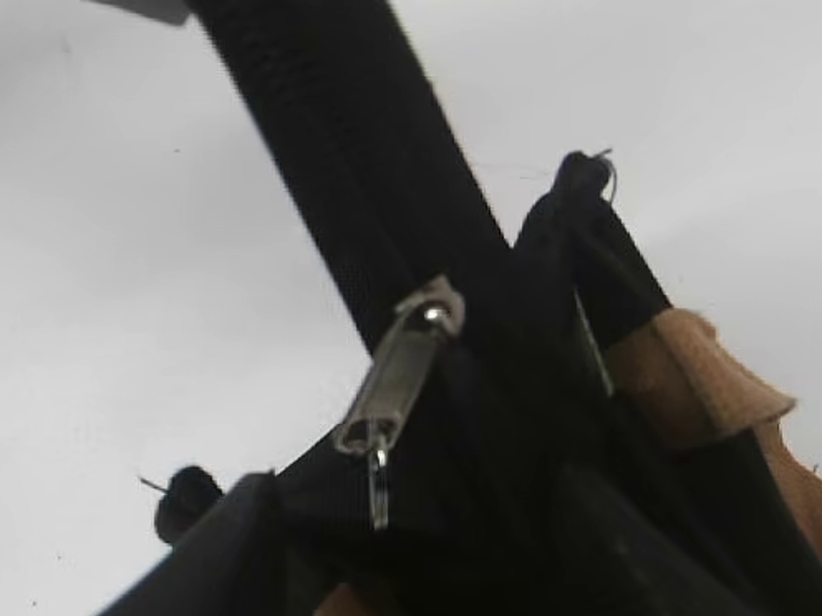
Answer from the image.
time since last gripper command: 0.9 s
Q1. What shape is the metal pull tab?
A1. It's a narrow, elongated rectangle.

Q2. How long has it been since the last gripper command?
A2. The last gripper command was 0.9 s ago.

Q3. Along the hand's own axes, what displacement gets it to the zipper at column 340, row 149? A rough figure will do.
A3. Travel 9 mm left, 56 mm up and 1 mm forward.

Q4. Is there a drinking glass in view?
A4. No, no drinking glass.

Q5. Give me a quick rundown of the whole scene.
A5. A black zipper with a silver metal pull runs down from the top on a plain white surface. Around it are dark fabric-like pieces and some tan, leather-looking material. The image is fairly blurry, with dark shapes at the bottom edge.

